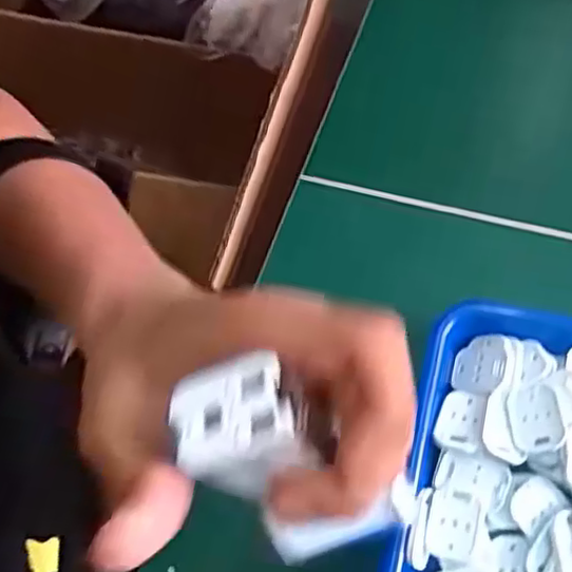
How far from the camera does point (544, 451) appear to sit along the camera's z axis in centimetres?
35.0

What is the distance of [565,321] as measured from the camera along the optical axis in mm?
375

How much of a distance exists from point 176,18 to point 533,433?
69.5 cm

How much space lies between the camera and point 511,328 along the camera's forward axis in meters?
0.390

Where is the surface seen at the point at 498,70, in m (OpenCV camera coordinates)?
(0.257, -0.256, 0.763)

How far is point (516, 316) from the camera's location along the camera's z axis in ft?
1.269

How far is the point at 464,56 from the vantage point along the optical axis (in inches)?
30.83

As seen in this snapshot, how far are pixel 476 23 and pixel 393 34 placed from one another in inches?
4.40

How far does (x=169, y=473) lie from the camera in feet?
0.647

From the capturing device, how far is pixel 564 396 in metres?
0.358

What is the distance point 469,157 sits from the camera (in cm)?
85.1

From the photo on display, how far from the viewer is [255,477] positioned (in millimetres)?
217

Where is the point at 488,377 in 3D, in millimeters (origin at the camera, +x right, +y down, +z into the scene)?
(122, 55, 380)

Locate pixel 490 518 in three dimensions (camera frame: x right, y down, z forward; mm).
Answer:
(115, 130, 354)

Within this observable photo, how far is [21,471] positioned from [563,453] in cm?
31.7
